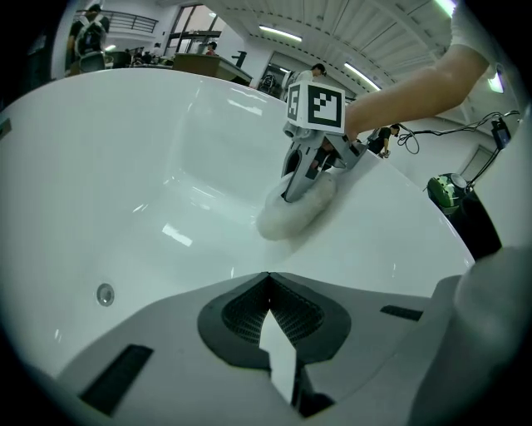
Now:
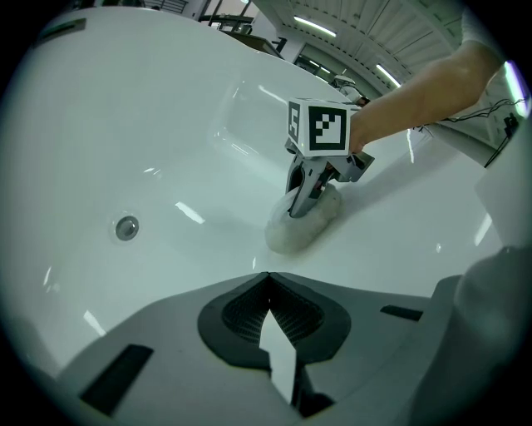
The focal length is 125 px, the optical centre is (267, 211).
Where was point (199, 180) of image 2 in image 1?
[158, 237]
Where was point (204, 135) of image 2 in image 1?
[161, 182]
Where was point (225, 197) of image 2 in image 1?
[183, 252]
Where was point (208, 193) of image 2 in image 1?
[167, 251]
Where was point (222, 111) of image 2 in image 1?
[174, 153]
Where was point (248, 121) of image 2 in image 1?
[202, 158]
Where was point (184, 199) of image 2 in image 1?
[147, 261]
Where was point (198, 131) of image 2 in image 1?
[153, 182]
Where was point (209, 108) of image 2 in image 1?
[158, 156]
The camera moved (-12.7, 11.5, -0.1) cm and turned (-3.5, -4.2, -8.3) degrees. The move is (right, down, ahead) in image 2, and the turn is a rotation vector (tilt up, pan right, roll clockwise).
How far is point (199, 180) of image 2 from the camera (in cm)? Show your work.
Match in image 1: (158, 237)
Lens distortion: too large to triangulate
Depth by eye ≈ 36.4 cm
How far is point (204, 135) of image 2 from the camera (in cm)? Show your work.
Match in image 1: (161, 182)
Lens distortion: too large to triangulate
Depth by eye ≈ 45.1 cm
